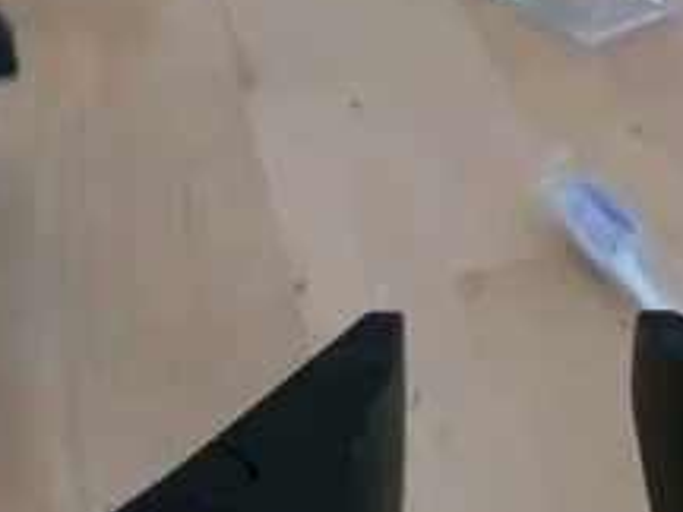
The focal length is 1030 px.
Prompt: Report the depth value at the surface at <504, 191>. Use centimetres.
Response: It's 33.5 cm away.

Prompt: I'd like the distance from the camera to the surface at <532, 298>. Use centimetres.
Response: About 30.6 cm.

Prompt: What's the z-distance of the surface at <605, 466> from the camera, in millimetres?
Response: It's roughly 269 mm from the lens.

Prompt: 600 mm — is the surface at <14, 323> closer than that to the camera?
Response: Yes.

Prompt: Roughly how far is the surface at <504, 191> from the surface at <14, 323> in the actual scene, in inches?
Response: 6.1 in

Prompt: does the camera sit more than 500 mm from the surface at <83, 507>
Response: No.

